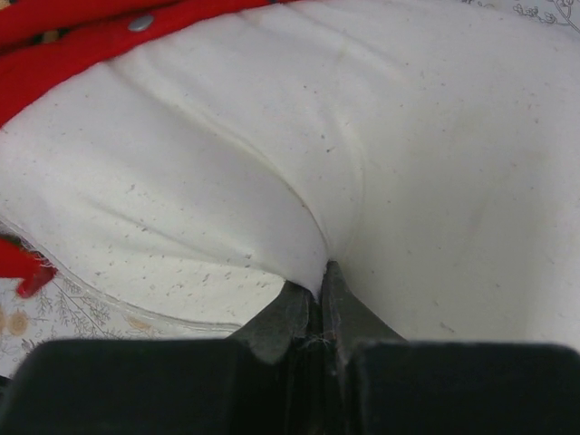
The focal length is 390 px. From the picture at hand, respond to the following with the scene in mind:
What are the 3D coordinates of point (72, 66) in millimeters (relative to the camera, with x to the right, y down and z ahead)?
(-107, -74, 201)

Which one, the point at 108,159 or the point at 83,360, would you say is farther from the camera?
the point at 108,159

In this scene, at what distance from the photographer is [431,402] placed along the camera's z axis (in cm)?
2.9

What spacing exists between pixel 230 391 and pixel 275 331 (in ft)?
0.167

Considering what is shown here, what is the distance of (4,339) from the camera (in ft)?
1.580

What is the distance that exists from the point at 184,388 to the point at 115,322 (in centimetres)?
44.6

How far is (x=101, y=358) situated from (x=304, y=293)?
7.8 cm

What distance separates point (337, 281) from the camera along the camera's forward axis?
0.116 m

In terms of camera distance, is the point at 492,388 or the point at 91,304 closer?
the point at 492,388

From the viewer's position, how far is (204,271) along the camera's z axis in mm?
164

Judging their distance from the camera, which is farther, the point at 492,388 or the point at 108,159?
the point at 108,159

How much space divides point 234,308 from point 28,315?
43.1cm

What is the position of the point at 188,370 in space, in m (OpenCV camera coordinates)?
(-0.008, 0.013, 0.033)

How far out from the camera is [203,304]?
0.163 metres

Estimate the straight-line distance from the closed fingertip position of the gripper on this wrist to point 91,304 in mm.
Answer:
381

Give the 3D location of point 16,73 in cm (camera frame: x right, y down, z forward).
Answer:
(-13.2, -7.0, 20.0)

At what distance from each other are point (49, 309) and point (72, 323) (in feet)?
0.122

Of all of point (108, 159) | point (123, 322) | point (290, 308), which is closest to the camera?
point (290, 308)

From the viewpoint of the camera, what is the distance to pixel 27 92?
200 mm

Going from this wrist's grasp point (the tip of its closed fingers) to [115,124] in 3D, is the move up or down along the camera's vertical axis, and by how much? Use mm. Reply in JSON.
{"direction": "up", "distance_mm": 62}

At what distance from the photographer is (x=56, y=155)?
0.189 m

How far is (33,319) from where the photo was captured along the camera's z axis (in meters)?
0.470

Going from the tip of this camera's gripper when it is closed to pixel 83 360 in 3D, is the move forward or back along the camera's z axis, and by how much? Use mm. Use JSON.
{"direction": "back", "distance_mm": 115}

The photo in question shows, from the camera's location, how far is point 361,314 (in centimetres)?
9.0

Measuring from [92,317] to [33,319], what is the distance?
0.087m

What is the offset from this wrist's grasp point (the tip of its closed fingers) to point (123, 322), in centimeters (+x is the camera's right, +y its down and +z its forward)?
(-18.6, 9.1, 27.7)

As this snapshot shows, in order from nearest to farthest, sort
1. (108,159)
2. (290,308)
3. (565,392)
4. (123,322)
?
(565,392)
(290,308)
(108,159)
(123,322)
